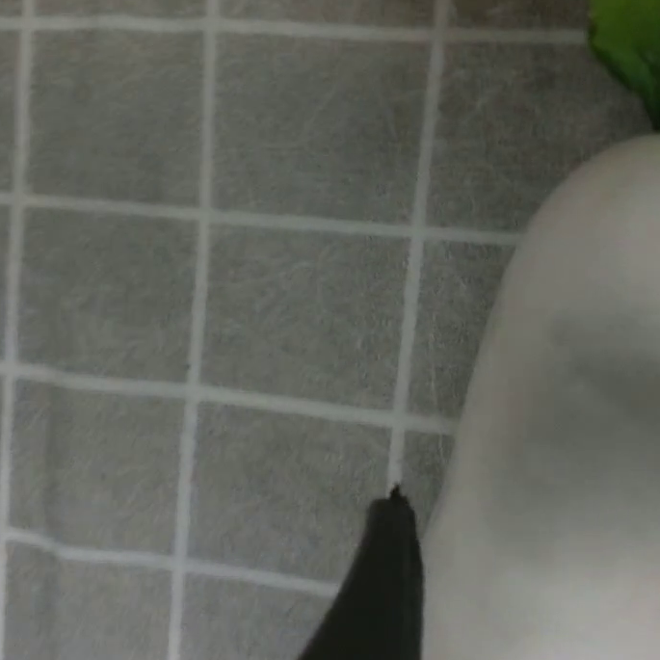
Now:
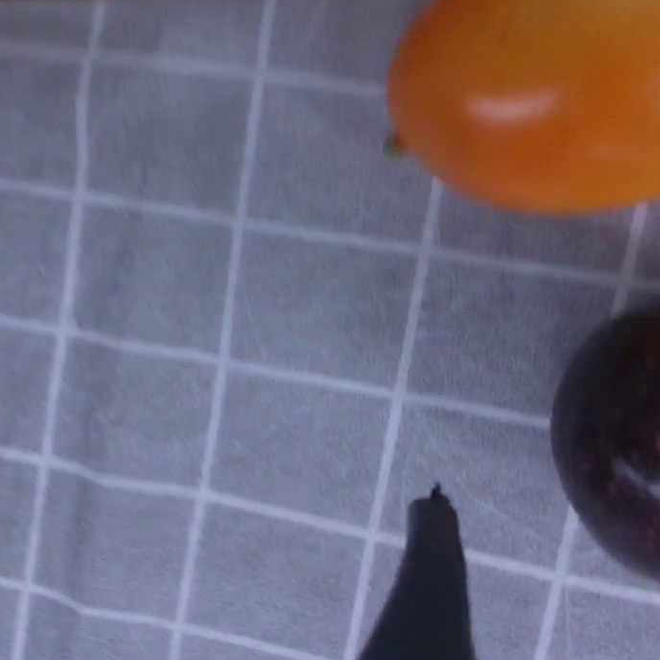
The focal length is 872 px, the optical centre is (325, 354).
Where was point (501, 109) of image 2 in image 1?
out of view
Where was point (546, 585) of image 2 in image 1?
hidden
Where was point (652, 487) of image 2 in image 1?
moved
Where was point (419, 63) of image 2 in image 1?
out of view
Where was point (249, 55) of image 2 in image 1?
out of view
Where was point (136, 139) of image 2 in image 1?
out of view
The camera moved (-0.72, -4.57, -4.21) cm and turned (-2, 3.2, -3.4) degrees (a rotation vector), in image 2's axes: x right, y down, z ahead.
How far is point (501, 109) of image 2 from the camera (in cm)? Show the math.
Match in image 1: out of view, so can't triangulate
Estimated depth ≈ 16.8 cm
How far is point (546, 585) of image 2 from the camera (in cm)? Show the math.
Match in image 1: hidden, so can't triangulate
Estimated depth ≈ 22.7 cm
